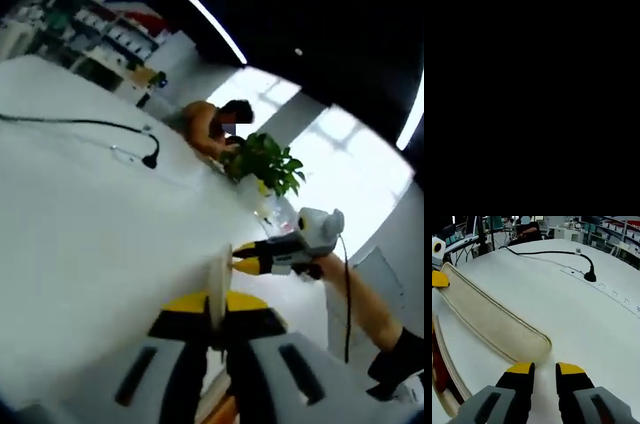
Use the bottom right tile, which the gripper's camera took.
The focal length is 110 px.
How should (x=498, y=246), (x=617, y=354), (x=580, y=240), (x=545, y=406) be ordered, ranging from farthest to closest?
(x=580, y=240) → (x=498, y=246) → (x=617, y=354) → (x=545, y=406)

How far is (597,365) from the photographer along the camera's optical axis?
4.86 inches

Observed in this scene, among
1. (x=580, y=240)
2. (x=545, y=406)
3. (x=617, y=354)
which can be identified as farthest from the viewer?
(x=580, y=240)

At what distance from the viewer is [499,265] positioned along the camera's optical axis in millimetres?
333

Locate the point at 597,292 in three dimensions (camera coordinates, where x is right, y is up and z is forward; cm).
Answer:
(15.1, 6.7, 22.6)

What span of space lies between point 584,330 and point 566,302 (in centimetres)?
6.9

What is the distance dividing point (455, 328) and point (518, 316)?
0.427 ft

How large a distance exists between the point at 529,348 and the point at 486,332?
0.224 ft

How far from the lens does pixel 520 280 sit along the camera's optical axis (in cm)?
25.8

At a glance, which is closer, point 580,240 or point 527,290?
point 527,290

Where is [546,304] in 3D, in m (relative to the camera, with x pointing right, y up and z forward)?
(0.019, 0.029, 0.199)

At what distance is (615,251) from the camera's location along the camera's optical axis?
190.8 centimetres

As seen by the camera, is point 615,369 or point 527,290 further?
point 527,290

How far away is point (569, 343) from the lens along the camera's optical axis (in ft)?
0.490

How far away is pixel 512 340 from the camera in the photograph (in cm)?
14.2

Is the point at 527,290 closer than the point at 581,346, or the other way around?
the point at 581,346

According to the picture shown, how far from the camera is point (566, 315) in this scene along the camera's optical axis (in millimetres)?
181

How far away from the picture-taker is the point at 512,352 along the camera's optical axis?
0.135 meters

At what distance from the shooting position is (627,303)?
0.203 meters

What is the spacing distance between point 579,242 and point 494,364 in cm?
388.5

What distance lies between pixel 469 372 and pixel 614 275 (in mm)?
486

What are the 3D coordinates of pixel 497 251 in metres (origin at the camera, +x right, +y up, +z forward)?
(-0.217, 0.364, 0.471)

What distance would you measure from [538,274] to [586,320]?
18.1cm
